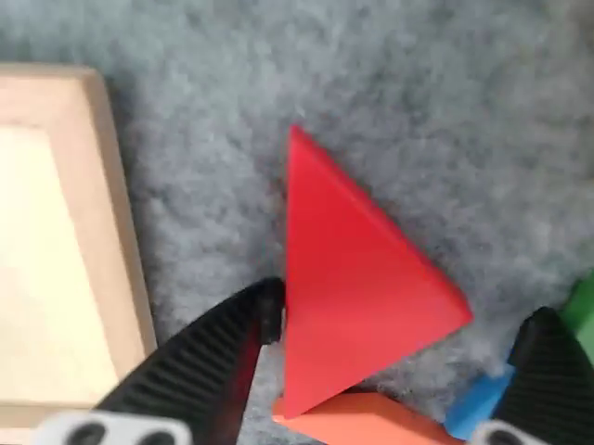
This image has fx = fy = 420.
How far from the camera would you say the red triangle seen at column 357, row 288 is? Close to 11.0 centimetres.
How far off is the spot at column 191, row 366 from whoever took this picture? I'd estimate 8.8 centimetres.
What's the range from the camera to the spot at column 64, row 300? Its depth is about 12.1 centimetres.
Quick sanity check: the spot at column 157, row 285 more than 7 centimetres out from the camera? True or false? true
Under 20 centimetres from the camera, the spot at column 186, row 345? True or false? true
